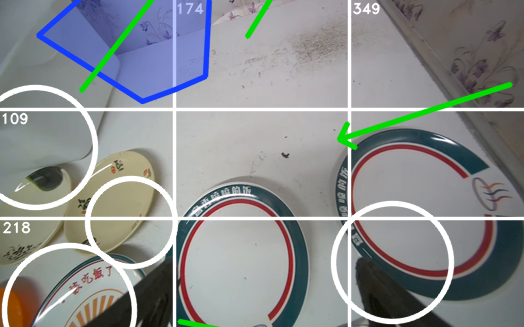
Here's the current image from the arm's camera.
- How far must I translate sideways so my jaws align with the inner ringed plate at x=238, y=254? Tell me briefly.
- For the inner ringed plate at x=238, y=254: 3.2 centimeters left.
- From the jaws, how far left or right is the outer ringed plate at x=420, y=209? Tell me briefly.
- Maybe 18.3 centimeters right.
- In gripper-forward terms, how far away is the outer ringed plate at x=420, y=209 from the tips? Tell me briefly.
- 10.4 centimeters in the pointing direction.
